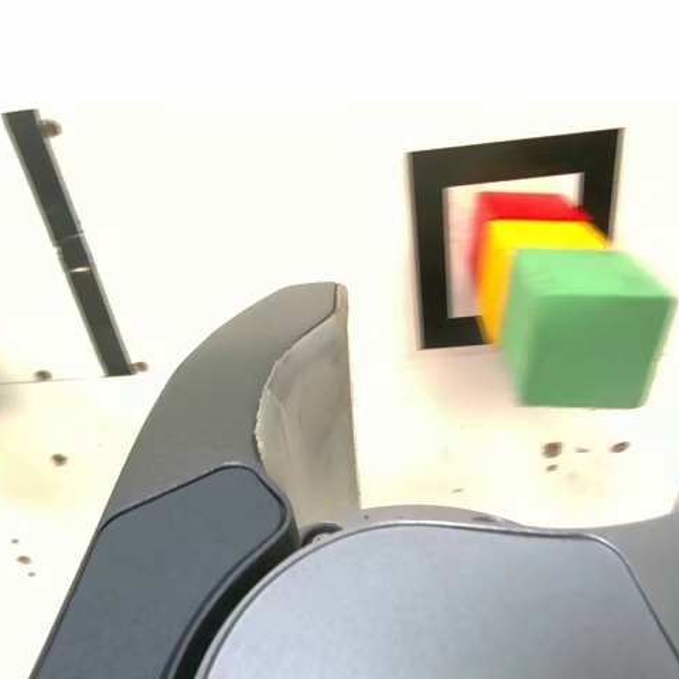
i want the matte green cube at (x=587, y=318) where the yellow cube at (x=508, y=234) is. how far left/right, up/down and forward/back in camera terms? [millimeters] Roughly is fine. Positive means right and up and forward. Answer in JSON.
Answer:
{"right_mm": -9, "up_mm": 35, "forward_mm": 50}
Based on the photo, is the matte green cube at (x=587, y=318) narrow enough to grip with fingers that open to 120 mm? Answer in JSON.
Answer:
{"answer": true}
